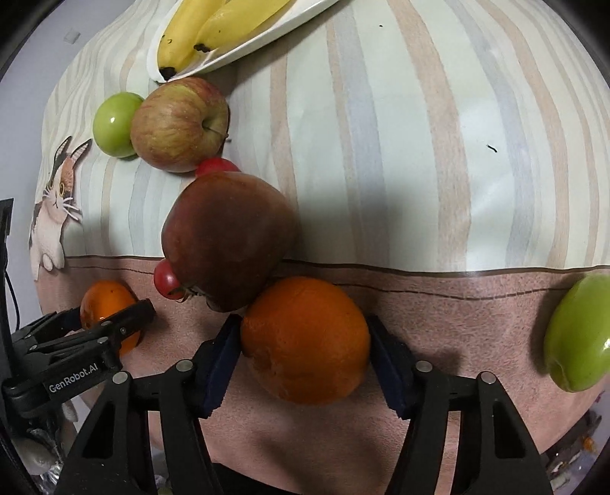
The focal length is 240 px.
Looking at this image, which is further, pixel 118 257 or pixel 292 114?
pixel 118 257

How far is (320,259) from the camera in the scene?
0.116 meters

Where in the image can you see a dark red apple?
(226,243)

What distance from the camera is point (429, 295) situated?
10.4 centimetres

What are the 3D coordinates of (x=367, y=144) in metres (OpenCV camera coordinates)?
(0.029, -0.053, 0.099)

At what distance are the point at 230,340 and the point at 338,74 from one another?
0.138m

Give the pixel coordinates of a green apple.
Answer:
(114, 124)

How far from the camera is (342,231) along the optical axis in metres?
0.111

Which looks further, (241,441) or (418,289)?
(241,441)

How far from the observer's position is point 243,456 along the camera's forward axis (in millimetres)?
147

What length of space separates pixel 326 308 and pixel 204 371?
0.160ft

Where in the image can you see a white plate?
(305, 19)

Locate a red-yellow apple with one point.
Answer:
(178, 122)

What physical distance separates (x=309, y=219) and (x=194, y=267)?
0.190 ft

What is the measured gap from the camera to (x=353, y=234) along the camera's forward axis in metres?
0.110

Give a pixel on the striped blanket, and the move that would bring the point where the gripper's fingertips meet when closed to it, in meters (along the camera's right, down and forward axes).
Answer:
[400, 152], offset (0.044, -0.086, -0.033)

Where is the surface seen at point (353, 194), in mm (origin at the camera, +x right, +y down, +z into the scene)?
(23, -29, 106)

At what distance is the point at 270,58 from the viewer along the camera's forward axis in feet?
0.361

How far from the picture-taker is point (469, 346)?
0.323 feet

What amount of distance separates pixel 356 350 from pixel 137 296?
0.169 meters

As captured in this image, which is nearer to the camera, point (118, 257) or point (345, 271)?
point (345, 271)

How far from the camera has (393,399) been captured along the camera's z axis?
65 mm
